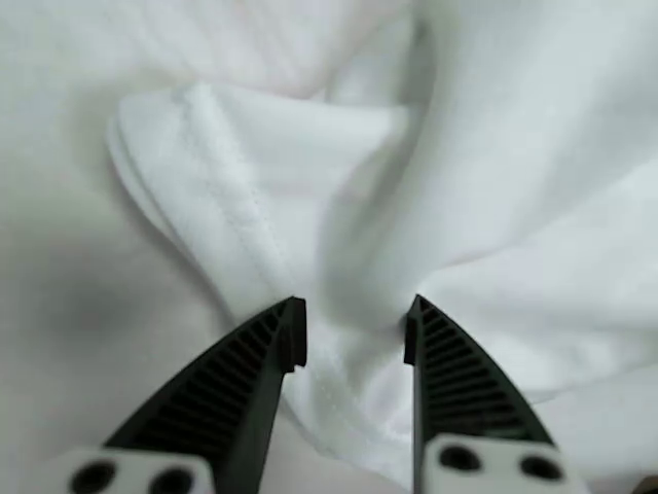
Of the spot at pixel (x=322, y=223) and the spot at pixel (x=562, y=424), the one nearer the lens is the spot at pixel (x=322, y=223).
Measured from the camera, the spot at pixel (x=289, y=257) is 14 centimetres away.
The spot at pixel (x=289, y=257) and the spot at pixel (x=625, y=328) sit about 12 centimetres from each other.
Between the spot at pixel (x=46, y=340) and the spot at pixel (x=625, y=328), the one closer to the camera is the spot at pixel (x=46, y=340).
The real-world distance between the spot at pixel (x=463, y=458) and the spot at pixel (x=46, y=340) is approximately 11 centimetres.
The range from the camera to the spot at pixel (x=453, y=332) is 11 centimetres.
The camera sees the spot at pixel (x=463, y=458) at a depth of 8 centimetres.
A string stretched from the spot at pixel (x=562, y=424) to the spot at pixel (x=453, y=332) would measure 11 centimetres.
